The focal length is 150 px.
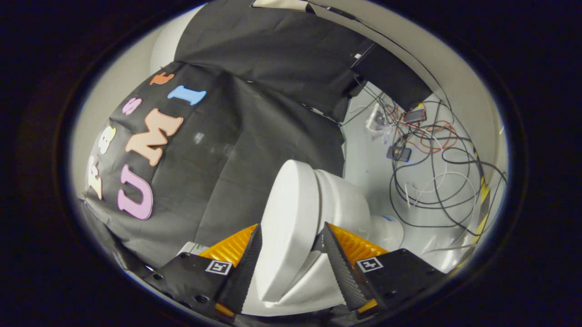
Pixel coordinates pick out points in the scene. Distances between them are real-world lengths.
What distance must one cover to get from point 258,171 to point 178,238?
627mm

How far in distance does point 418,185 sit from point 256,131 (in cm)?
86.5

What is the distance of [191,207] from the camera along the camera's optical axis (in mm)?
594

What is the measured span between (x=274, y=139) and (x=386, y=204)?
0.715m

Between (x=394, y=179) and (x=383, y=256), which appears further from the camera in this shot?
(x=394, y=179)

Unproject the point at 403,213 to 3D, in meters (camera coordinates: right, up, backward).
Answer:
(0.363, -0.169, -0.376)

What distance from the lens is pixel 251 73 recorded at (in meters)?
0.832

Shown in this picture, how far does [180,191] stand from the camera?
58.7 cm

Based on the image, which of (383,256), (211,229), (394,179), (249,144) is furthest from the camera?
(249,144)

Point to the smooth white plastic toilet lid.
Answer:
(286, 227)

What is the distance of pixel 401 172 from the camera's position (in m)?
0.448

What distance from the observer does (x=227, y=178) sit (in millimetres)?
713

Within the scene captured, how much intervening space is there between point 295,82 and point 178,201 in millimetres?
1129

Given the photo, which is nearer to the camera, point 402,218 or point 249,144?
point 402,218

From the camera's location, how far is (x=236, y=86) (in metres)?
0.870

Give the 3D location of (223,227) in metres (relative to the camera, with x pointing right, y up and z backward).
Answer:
(-0.349, -0.332, -0.629)

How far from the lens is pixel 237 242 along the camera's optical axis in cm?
9.8

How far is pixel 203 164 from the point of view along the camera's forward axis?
675 mm
